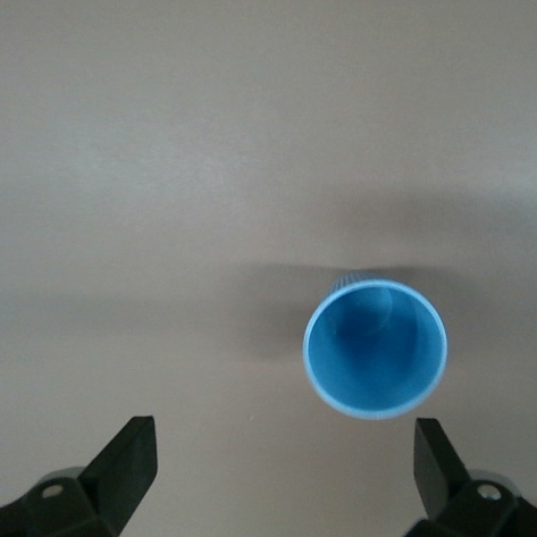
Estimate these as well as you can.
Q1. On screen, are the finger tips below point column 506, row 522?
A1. No

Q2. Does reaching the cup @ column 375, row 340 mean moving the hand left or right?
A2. Right

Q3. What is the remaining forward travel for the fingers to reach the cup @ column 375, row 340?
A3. 177 mm

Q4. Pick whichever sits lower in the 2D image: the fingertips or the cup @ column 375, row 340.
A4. The fingertips

